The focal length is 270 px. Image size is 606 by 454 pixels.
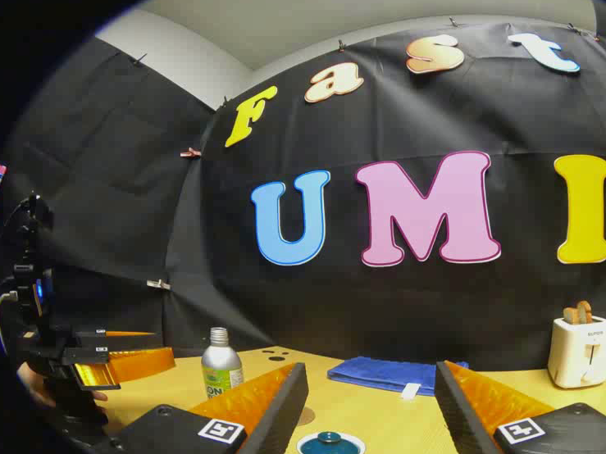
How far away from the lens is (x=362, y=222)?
2.537 ft

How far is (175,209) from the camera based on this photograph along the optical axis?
1.399m

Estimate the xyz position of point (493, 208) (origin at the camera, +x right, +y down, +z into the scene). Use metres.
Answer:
(0.463, -0.065, 0.529)

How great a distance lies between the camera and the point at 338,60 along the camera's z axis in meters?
1.076

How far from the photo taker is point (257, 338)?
0.994 meters

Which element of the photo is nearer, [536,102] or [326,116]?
[536,102]

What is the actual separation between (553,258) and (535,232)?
0.293 ft

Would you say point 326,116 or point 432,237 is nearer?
point 432,237

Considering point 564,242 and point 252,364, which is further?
point 252,364

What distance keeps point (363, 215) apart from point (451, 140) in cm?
37.2

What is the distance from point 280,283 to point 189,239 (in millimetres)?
660

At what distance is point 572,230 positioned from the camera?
372mm

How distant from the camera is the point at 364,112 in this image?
0.873 metres

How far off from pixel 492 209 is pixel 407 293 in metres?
0.348

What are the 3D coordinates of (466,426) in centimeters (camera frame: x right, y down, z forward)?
(5.2, 8.2, 5.4)

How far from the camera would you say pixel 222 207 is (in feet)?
4.072

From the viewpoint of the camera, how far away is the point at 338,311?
2.591ft

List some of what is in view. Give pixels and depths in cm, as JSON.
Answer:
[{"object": "bottle", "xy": [221, 365], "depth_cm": 33.3}, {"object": "small teal teacup", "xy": [331, 450], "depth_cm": 17.4}]
